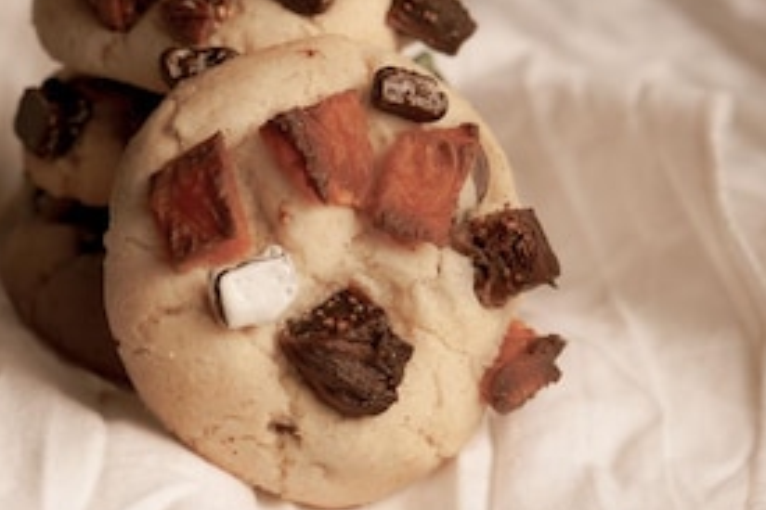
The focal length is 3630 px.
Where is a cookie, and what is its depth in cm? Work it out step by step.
Position in the image: (324, 271)
Endpoints: (224, 65), (424, 472)
Span in pixels = √((424 − 224)² + (472 − 65)²) = 453 px
Real span ≈ 7.4 cm
Depth = focal length × real span ÷ span in pixels = 3630 × 7.4 ÷ 453 = 59.3 cm
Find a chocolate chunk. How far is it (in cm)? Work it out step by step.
Position in the image: (346, 355)
Endpoints: (310, 313), (394, 402)
Span in pixels = √((394 − 310)² + (402 − 313)²) = 122 px
Real span ≈ 2.0 cm
Depth = focal length × real span ÷ span in pixels = 3630 × 2.0 ÷ 122 = 59.5 cm
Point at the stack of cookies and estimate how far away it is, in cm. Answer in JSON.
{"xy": [268, 51], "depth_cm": 60.7}
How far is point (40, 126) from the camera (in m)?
0.64
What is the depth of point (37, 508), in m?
0.57
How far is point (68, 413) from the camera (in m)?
0.59
